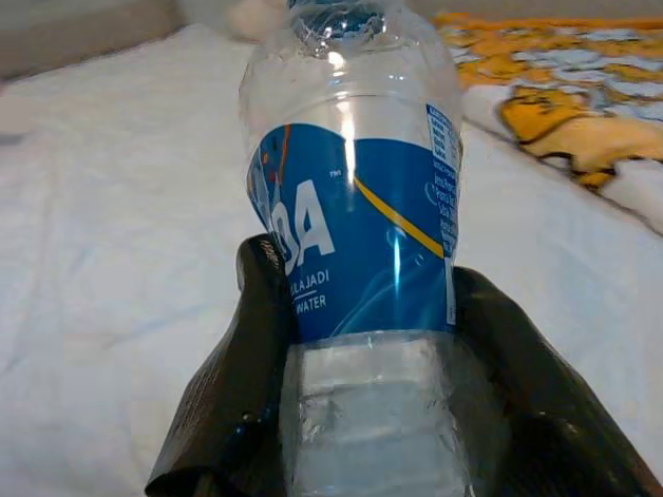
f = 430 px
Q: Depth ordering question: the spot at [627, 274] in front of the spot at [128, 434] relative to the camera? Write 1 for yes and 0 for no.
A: 0
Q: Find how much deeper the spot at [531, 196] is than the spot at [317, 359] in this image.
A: About 12.9 inches
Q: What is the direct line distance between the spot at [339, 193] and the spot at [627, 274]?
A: About 12.2 inches
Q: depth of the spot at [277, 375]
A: About 2.5 inches
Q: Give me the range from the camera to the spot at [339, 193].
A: About 3.0 inches
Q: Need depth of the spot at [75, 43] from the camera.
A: About 37.1 inches
